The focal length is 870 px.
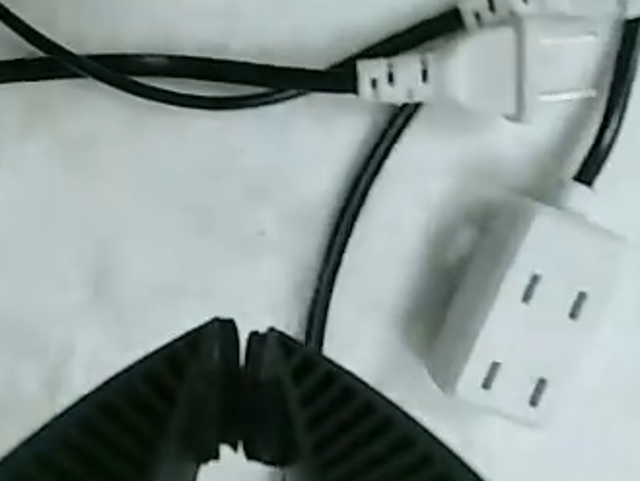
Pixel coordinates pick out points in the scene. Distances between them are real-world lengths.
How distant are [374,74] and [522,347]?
6.9 cm

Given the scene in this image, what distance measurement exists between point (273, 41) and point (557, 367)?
9.8 cm

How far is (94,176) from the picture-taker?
204 millimetres

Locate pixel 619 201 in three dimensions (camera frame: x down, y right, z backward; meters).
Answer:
(-0.009, 0.073, -0.216)

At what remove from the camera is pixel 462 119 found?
0.209 m

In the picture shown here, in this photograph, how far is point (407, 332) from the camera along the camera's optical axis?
8.55 inches

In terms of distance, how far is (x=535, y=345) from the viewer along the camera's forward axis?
0.198 m

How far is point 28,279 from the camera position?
8.13 inches

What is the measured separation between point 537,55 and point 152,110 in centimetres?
8.8

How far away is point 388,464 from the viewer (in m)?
0.102

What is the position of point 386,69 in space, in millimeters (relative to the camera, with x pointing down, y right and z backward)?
(-38, 15, -196)

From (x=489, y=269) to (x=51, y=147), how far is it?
0.104 m

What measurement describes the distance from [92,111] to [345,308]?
7.6cm

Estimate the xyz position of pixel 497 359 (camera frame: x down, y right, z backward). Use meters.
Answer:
(0.027, 0.040, -0.198)

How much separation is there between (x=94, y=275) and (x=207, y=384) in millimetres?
97

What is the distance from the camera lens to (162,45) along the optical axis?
0.200m

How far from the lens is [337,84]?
197mm

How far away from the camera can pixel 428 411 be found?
0.221 meters
